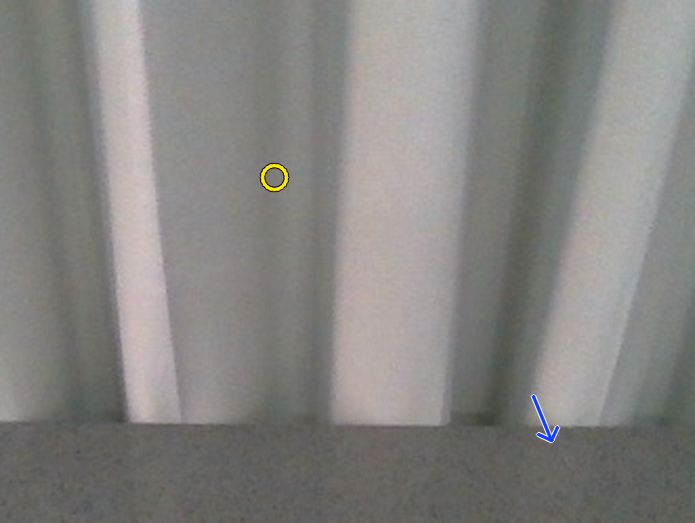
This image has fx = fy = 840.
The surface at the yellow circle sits 0.60 m from the camera.
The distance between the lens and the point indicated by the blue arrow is 0.65 m.
